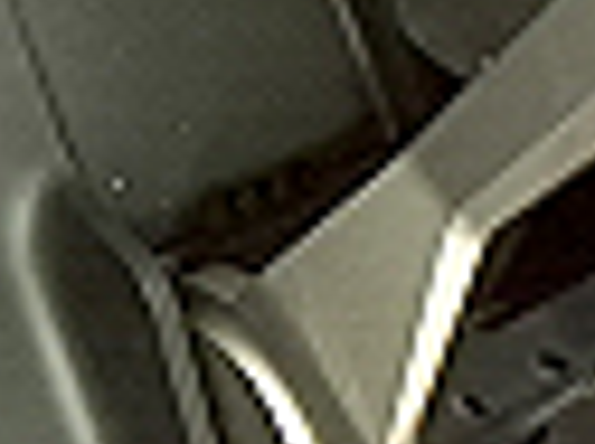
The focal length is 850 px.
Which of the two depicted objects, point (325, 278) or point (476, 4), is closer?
point (325, 278)

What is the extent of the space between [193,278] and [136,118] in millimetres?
94

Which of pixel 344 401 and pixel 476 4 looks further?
pixel 476 4

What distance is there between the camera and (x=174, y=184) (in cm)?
40.4

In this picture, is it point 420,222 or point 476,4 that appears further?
point 476,4

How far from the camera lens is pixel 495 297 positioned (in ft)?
0.878

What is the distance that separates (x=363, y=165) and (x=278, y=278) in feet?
0.628

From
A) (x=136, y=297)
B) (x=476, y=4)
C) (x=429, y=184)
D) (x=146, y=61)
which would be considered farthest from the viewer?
(x=476, y=4)

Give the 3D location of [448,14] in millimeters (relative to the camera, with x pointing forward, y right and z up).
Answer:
(464, 73, 105)

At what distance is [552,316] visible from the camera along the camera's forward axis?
0.249 metres

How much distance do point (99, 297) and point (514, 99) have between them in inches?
6.55

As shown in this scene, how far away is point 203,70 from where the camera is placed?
0.410m

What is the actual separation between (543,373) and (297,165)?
0.219 m

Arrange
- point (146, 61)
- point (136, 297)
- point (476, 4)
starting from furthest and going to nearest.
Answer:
point (476, 4), point (146, 61), point (136, 297)

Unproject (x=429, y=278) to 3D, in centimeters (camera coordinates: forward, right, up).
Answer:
(25.9, 3.7, -1.7)

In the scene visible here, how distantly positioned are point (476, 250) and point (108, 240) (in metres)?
0.136

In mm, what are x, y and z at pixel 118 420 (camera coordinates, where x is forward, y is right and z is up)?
(335, -73, -81)

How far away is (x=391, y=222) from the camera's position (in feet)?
0.857

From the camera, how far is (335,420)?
29.2cm

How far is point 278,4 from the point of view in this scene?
17.11 inches

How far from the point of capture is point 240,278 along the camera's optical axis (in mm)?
325

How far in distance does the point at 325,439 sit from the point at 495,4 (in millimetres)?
281

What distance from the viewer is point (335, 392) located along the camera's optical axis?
0.954 feet
